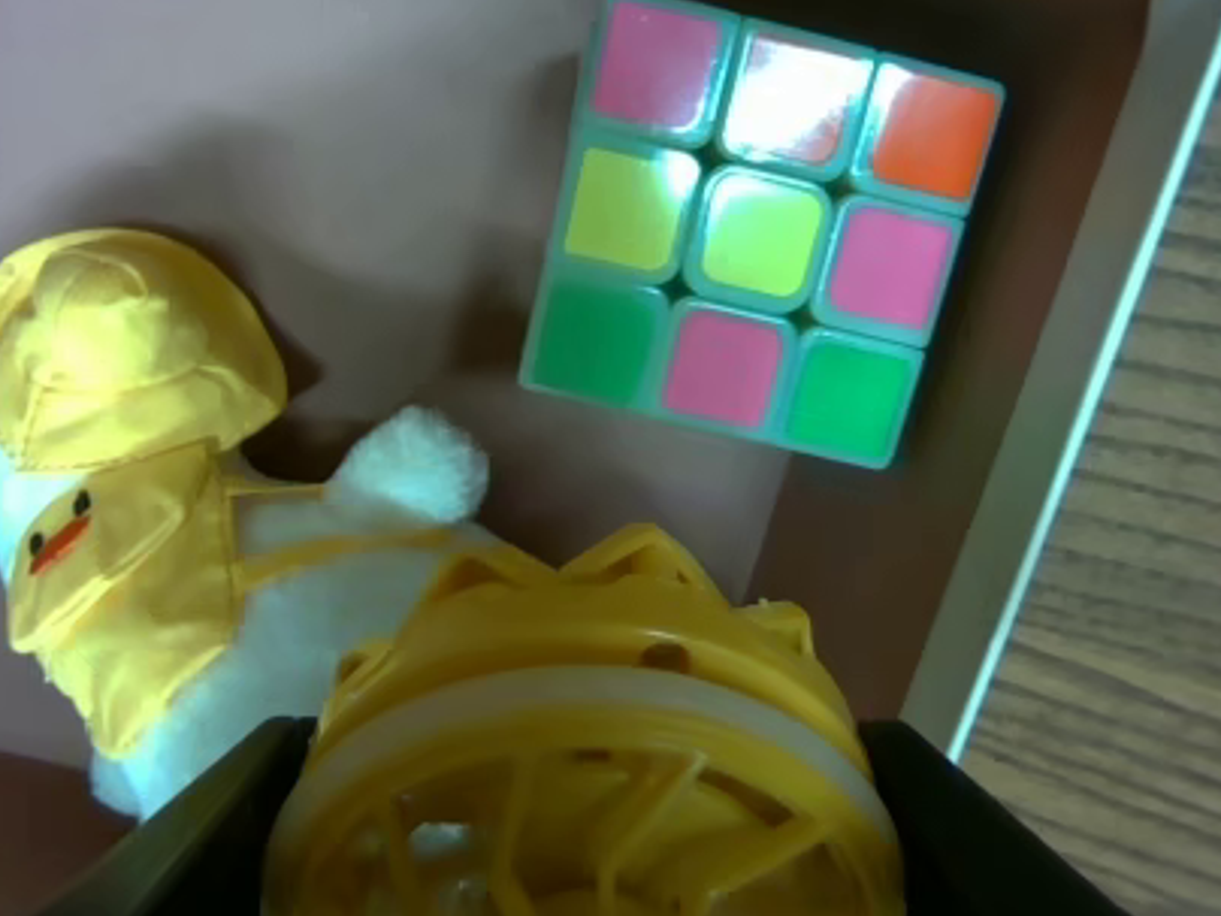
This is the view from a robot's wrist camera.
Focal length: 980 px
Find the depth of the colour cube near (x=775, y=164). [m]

The colour cube near (x=775, y=164) appears at a camera distance of 0.135 meters.

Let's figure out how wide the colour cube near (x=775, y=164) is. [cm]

The breadth of the colour cube near (x=775, y=164) is about 5.6 centimeters.

